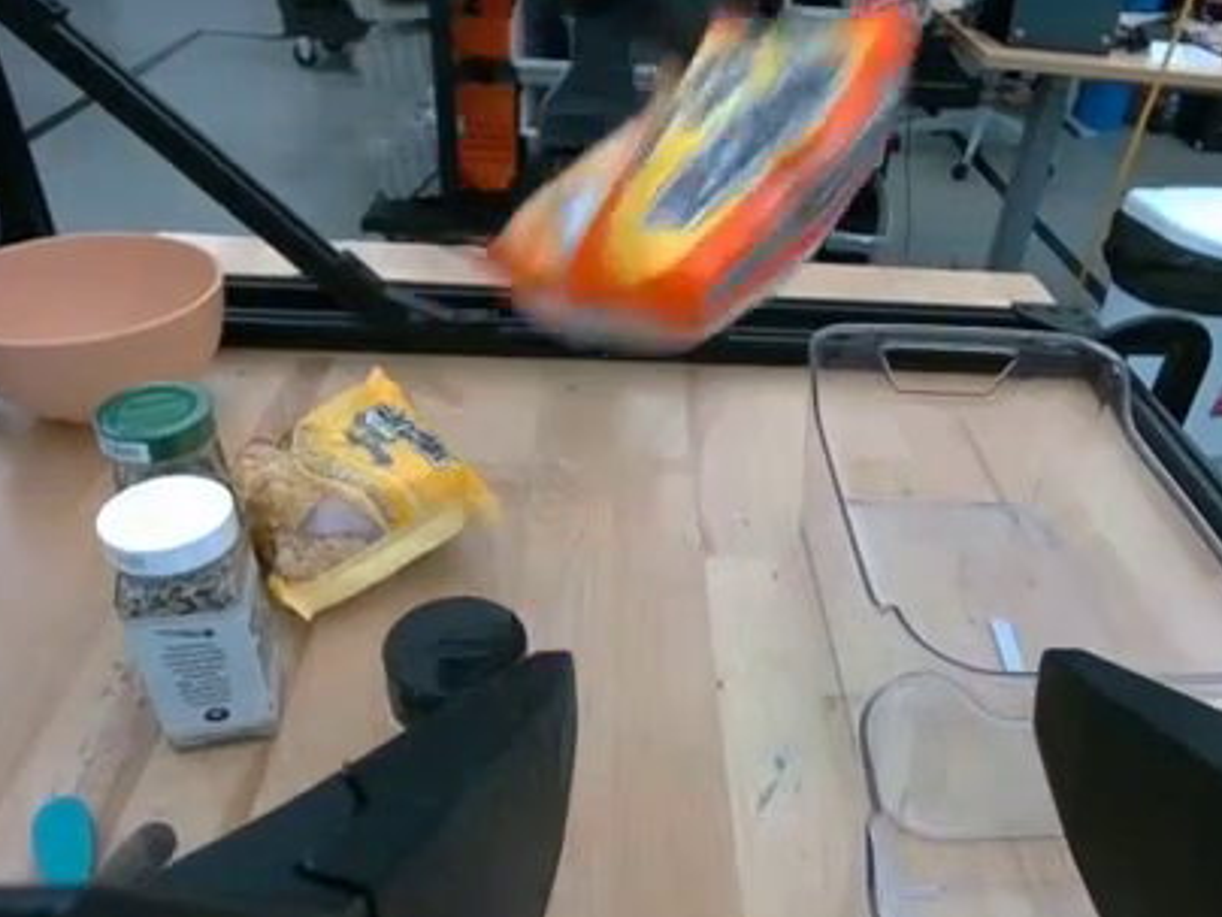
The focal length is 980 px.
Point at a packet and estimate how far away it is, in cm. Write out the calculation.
Location: (712, 158)
Edges: (657, 91), (811, 253)
Span in the image = √((811 − 657)² + (253 − 91)²) = 224 px
Real span ≈ 6.8 cm
Depth = focal length × real span ÷ span in the image = 980 × 6.8 ÷ 224 = 29.8 cm
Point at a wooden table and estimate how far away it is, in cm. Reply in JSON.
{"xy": [645, 576], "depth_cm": 50.6}
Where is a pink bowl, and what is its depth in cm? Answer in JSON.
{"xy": [71, 310], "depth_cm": 58.3}
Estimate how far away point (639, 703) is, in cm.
43.6
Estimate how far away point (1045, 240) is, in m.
3.111
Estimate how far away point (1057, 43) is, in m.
2.046
